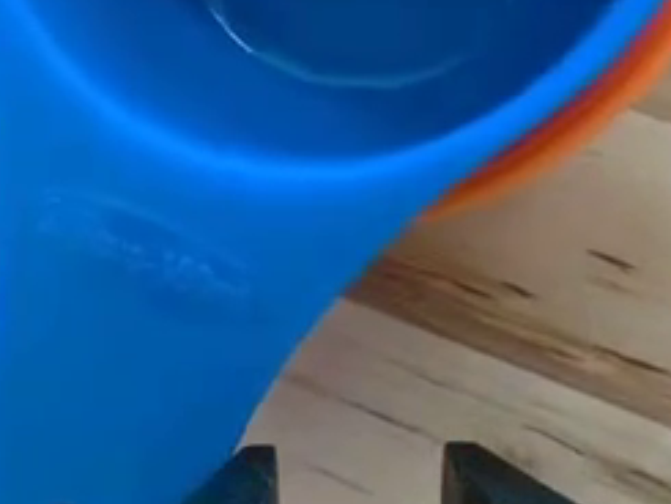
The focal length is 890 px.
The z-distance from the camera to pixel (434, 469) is 6.0 in.
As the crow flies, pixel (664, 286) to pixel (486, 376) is 1.2 in.
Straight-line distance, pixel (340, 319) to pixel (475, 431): 1.2 in.
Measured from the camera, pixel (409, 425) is 6.0 in away.
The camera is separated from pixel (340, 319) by 6.1 in.
